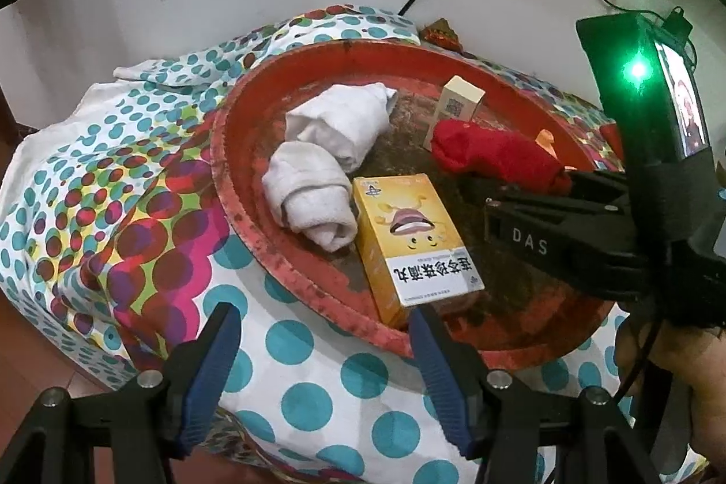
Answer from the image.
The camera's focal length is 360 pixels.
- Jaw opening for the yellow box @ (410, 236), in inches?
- It's about 2.3 in across.
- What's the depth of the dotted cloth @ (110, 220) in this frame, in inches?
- Its depth is about 12.6 in.
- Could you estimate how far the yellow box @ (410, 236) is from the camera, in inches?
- I'd say 7.3 in.
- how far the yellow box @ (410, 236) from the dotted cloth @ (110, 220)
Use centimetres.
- I get 30.0 cm.
